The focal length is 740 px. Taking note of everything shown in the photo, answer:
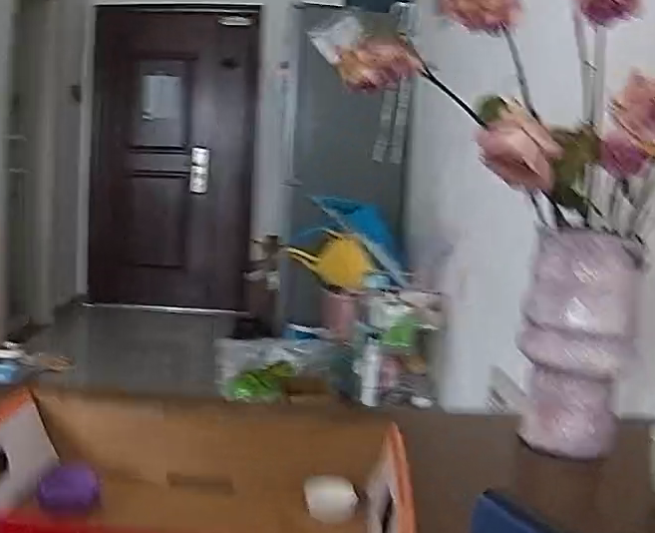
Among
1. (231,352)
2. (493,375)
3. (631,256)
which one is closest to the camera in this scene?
(631,256)

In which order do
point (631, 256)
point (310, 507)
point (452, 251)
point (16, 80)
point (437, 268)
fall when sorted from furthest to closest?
point (16, 80)
point (437, 268)
point (452, 251)
point (631, 256)
point (310, 507)

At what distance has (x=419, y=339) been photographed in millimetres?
2394

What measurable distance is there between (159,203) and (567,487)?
181.30 inches

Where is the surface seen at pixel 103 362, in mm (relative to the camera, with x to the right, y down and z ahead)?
(-1186, 507, 3791)

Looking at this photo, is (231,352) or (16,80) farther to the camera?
(16,80)

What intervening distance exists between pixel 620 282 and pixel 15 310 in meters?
3.963

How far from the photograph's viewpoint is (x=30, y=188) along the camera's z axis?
4.142 metres

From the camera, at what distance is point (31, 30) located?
397.9cm

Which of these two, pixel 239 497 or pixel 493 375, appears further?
pixel 493 375

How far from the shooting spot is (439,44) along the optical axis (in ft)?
9.030

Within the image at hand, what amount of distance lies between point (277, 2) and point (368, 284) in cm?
294.2

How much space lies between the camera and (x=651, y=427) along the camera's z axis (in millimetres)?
873

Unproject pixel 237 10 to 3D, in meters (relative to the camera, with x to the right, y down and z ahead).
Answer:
(-0.583, -1.771, 4.890)

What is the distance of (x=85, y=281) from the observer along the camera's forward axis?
16.587ft

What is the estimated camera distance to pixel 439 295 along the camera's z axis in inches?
97.25

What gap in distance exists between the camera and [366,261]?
288.9 centimetres

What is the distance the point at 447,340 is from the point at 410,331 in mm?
151

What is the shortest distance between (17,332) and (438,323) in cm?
272.4

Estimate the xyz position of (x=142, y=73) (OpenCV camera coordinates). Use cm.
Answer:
(-125.2, -134.8, 490.0)

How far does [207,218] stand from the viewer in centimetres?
504.9

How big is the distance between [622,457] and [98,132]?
472.8 cm

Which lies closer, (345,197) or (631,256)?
(631,256)
